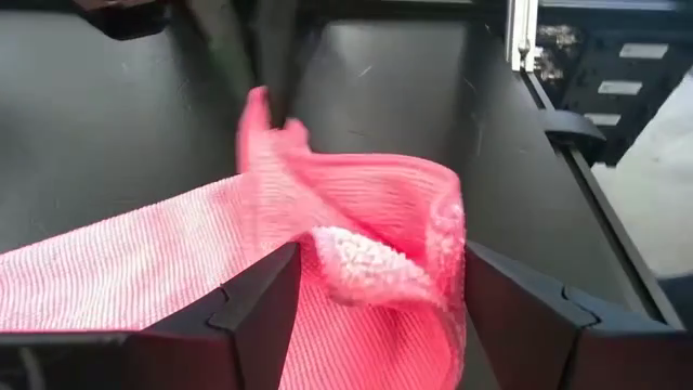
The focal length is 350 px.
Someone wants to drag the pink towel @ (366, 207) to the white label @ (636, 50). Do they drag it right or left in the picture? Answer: right
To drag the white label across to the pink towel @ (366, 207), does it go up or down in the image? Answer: down
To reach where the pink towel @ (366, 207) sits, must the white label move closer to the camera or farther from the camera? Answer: closer
